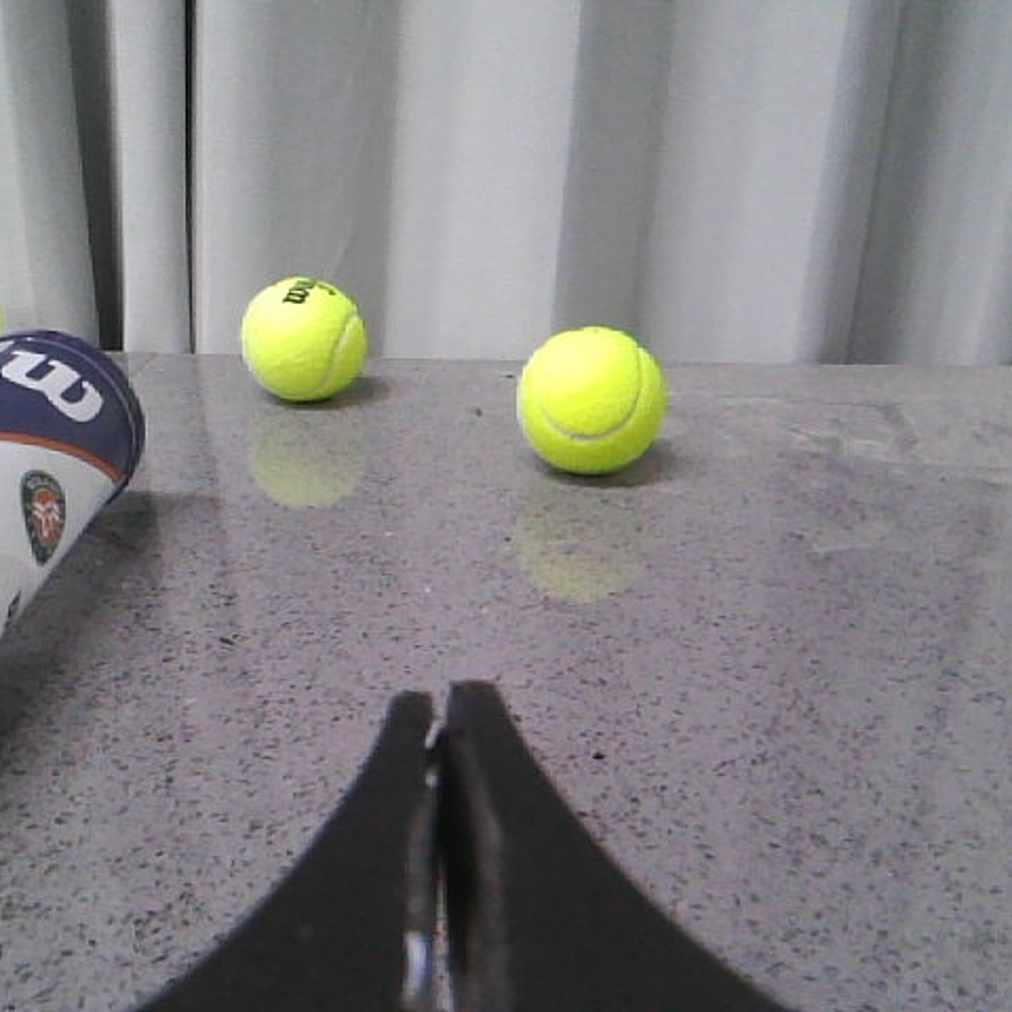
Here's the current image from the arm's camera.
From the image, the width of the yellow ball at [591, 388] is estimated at 2.5 inches.
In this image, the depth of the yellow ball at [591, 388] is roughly 17.4 inches.
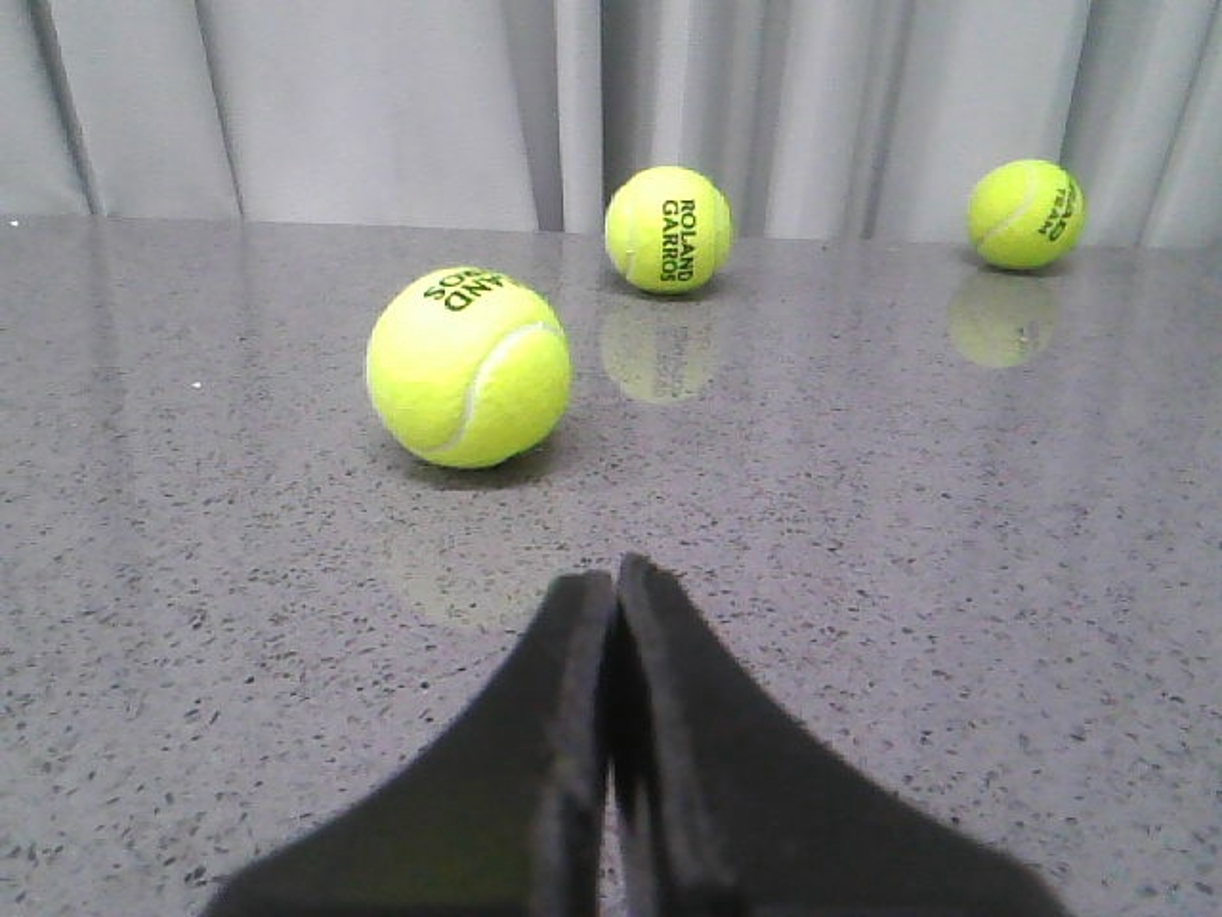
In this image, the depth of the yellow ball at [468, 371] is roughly 11.4 inches.
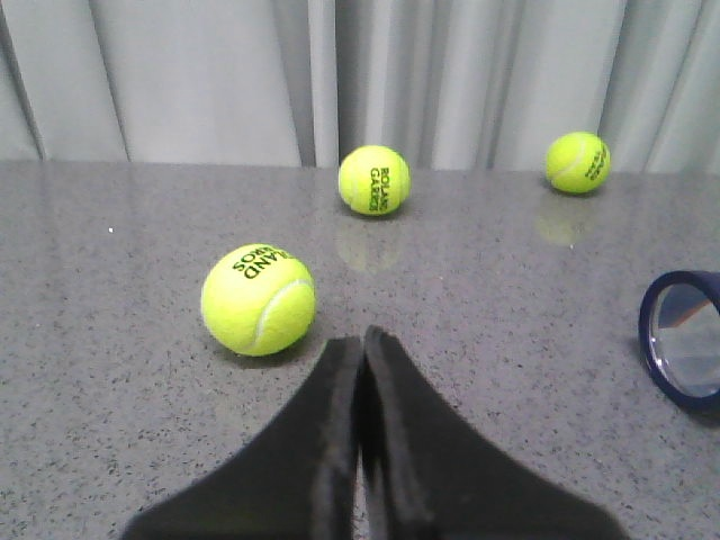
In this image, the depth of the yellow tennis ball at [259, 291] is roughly 12.4 inches.
